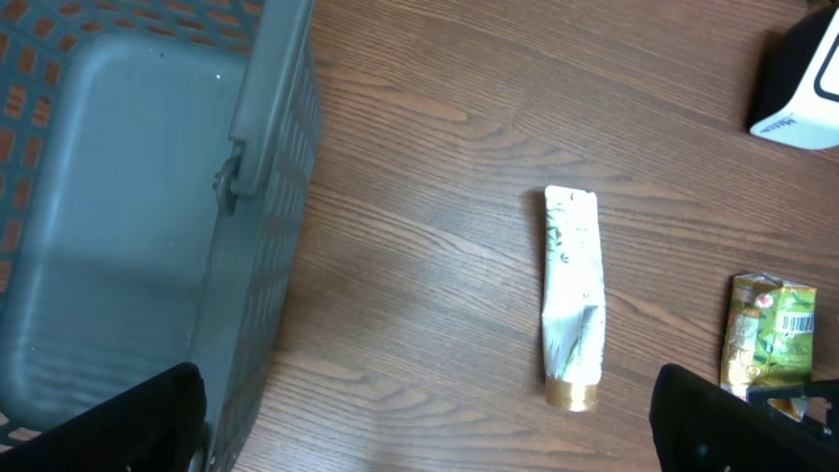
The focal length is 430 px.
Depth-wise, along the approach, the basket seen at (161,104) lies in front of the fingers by 34.8 centimeters.
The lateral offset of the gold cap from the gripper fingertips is 14.0 centimeters to the right.
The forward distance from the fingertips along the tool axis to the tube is 26.8 centimeters.
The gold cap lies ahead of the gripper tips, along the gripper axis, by 21.6 centimeters.
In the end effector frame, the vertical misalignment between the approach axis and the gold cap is 23.3 centimeters down.
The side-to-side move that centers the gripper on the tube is 14.5 centimeters to the right.
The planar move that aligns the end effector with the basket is 24.9 centimeters to the left and 0.9 centimeters up.
